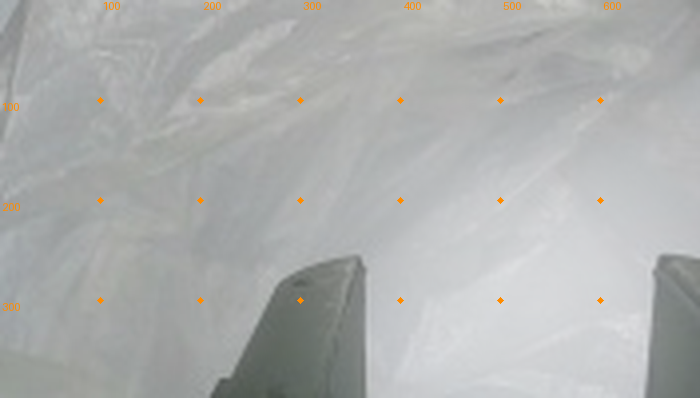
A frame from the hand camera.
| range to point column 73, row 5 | 149 mm |
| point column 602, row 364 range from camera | 168 mm |
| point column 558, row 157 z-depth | 208 mm |
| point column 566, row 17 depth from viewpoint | 184 mm |
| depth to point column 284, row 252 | 199 mm |
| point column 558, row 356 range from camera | 172 mm |
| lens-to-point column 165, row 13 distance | 151 mm |
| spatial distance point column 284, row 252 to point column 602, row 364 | 75 mm |
